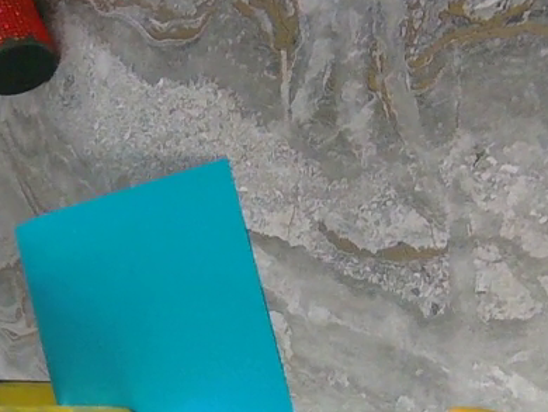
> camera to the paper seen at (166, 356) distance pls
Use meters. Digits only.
0.192
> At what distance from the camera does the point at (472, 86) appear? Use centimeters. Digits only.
14.6
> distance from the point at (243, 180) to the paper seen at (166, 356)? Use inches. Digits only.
2.7
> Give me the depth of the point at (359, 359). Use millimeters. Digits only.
172
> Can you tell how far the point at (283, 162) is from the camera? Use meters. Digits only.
0.184
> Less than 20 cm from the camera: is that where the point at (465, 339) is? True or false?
True.
